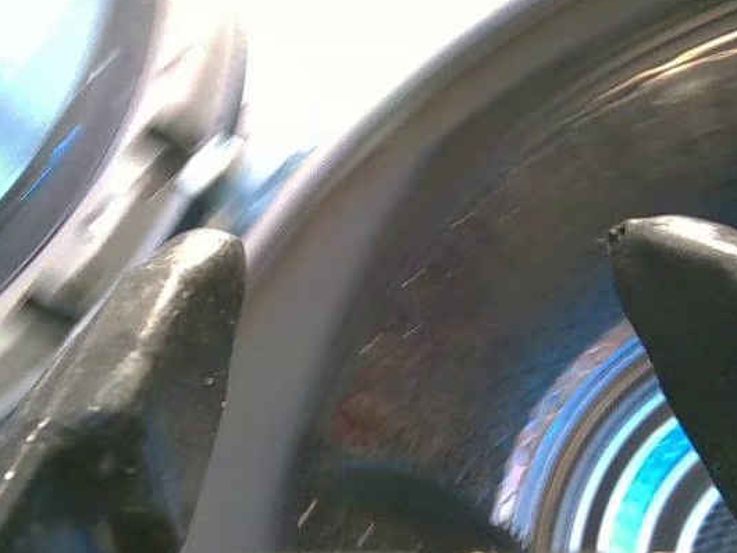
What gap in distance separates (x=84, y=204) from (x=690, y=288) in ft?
0.679

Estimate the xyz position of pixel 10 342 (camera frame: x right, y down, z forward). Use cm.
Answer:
(-13.1, 2.4, 20.3)

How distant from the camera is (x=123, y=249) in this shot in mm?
208

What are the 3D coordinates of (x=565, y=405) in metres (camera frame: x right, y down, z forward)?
(0.206, 0.134, 0.587)

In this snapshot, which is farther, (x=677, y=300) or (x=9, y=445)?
(x=677, y=300)

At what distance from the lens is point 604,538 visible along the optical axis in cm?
61.0

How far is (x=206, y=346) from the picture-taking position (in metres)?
0.076

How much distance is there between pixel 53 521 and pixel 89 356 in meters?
0.017

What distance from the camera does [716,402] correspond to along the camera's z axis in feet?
0.249

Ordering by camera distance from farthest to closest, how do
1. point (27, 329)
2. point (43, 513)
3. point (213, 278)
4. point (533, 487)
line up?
point (533, 487), point (27, 329), point (213, 278), point (43, 513)

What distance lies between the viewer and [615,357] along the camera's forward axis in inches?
22.90

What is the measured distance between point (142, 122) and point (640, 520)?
635 millimetres

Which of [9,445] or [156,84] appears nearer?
[9,445]

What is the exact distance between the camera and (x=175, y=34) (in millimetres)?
225

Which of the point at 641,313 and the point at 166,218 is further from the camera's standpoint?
the point at 166,218

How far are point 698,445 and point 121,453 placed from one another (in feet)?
0.257

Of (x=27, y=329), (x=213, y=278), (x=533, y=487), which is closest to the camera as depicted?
(x=213, y=278)

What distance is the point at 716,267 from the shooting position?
7.4cm

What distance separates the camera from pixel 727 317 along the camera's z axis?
0.236 ft

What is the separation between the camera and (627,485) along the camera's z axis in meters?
0.612

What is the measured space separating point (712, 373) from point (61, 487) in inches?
3.19

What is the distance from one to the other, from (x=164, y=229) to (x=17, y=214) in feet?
0.196

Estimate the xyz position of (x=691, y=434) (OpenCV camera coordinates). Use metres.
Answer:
(0.048, 0.023, 0.084)
